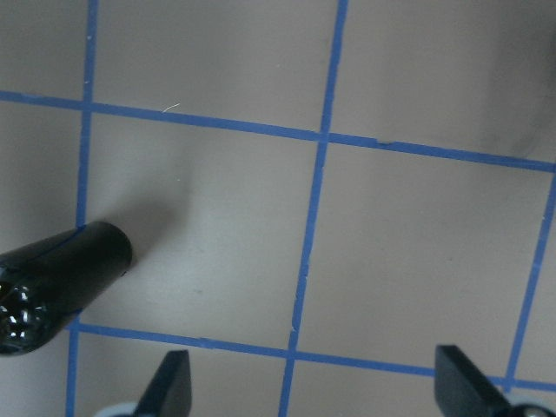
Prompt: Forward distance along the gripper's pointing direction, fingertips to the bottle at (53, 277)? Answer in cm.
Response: ~13 cm

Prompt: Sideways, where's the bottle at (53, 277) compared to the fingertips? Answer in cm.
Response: left by 17 cm

